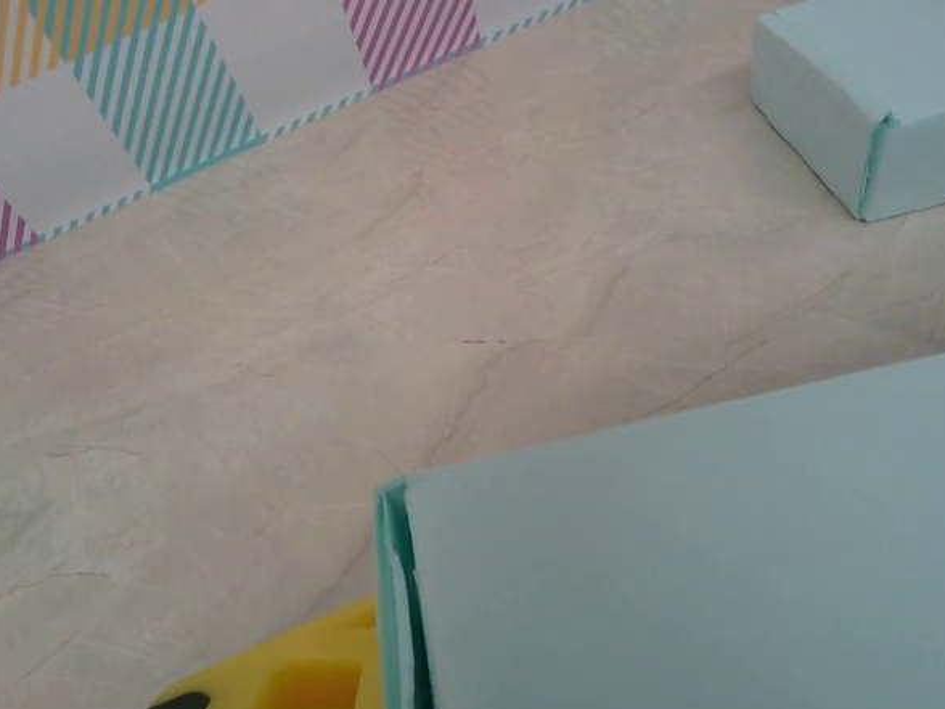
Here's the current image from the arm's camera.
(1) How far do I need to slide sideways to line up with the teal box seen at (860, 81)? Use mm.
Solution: 150 mm to the right
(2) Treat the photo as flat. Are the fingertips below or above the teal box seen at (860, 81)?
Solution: below
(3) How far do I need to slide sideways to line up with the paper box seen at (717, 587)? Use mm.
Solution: 24 mm to the right
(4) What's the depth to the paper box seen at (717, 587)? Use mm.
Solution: 58 mm
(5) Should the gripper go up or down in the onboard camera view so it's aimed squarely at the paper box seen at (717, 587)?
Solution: up
